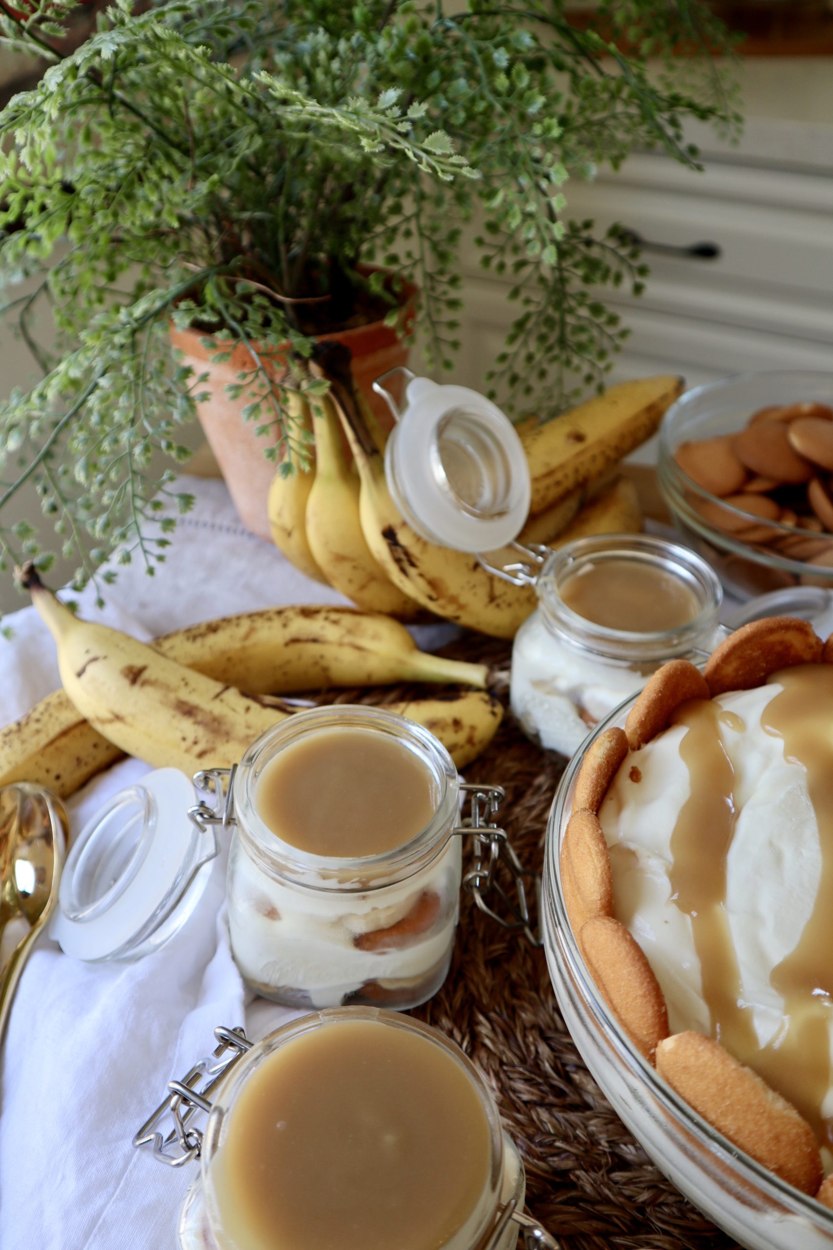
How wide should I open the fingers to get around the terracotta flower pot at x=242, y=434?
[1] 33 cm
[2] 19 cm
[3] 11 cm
3
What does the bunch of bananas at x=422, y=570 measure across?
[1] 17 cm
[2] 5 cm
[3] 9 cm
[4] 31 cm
1
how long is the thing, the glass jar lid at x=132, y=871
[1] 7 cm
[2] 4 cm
1
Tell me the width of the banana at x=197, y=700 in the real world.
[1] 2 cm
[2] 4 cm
2
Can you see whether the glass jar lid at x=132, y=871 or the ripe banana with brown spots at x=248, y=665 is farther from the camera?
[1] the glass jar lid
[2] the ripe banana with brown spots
2
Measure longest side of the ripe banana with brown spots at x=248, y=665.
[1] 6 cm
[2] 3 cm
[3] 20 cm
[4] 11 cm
3
